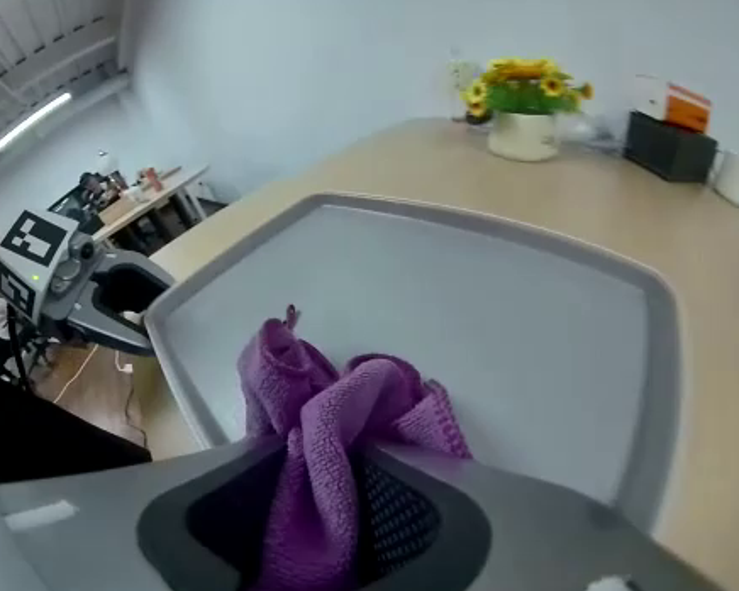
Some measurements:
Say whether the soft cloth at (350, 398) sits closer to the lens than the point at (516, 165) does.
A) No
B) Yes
B
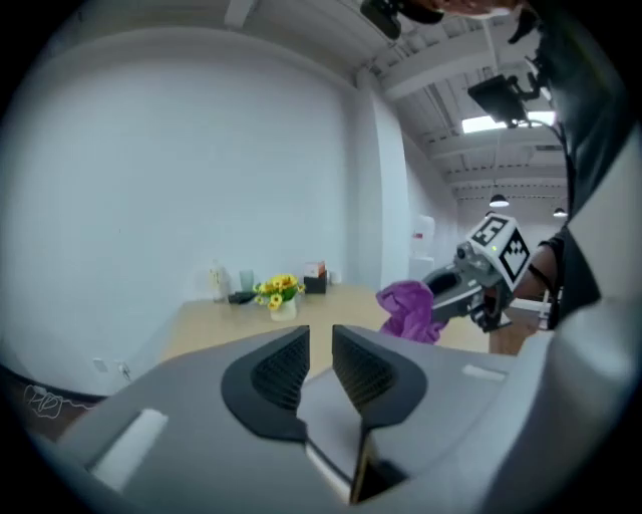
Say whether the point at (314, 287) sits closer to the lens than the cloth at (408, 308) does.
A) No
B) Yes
A
